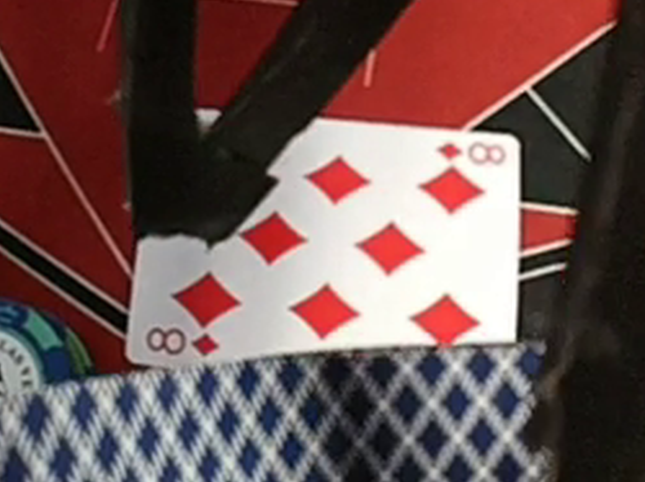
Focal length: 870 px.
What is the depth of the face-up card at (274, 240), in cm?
19.7
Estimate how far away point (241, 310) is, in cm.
18.6
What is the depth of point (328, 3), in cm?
13.4
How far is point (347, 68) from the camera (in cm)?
13.6
